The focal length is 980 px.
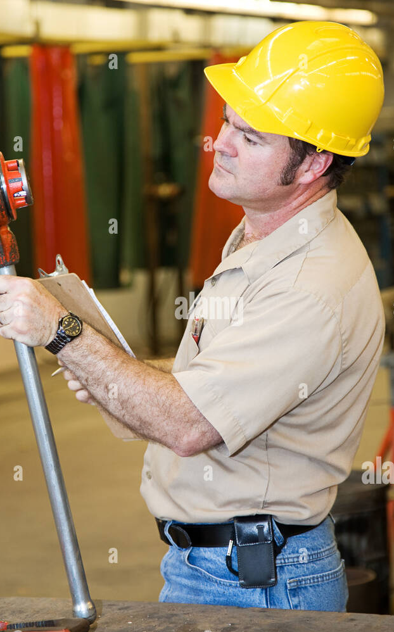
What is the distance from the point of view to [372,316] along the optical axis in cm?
188

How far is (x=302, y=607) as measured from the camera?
6.40 ft

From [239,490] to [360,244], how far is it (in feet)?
1.77

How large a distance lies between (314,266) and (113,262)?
21.1ft

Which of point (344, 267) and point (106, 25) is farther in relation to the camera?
point (106, 25)

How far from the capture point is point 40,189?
23.9 feet

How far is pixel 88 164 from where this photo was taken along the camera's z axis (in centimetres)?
796

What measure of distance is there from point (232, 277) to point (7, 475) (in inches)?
169

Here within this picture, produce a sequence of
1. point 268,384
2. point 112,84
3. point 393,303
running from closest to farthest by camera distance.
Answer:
point 268,384
point 393,303
point 112,84

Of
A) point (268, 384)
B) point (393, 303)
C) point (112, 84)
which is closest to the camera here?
point (268, 384)

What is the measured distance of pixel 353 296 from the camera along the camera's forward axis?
1819mm

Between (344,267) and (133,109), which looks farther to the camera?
(133,109)

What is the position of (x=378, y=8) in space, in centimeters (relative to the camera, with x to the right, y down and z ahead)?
(231, -391, 1255)

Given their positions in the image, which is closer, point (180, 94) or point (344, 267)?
point (344, 267)

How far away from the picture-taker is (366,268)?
191cm

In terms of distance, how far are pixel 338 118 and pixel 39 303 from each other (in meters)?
0.69

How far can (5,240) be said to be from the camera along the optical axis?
170cm

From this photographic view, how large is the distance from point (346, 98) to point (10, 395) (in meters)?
6.52

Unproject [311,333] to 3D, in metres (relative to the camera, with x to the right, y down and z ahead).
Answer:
(0.20, 0.03, 1.75)

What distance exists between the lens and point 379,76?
6.41 feet

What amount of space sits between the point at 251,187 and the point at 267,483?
0.58 m

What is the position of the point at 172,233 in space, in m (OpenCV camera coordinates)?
(-0.23, -0.77, 9.30)

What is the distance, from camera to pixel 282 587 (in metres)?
1.93
